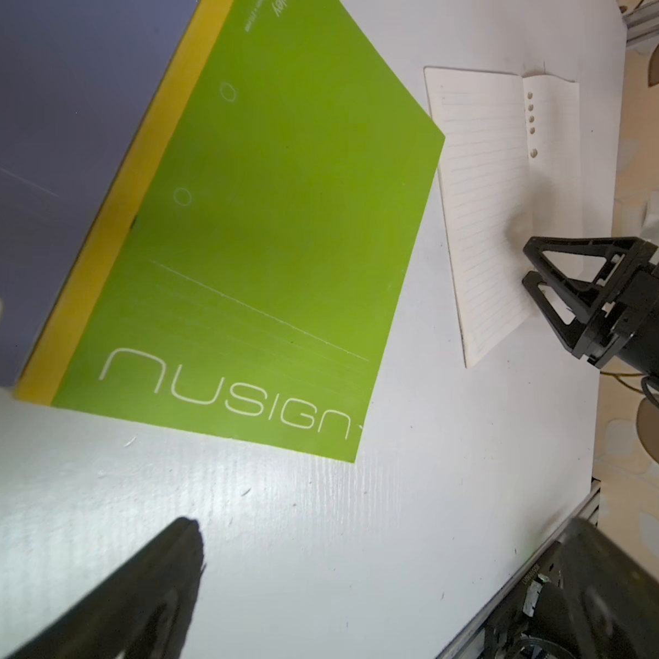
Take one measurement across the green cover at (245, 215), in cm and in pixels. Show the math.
Real size ≈ 14.7 cm
Edges: (149, 189), (407, 261)
Size in the image = sqrt((407 - 149)^2 + (261 - 189)^2) = 268 px
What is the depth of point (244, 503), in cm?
17.7
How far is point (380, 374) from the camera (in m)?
0.237
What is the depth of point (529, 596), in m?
0.411
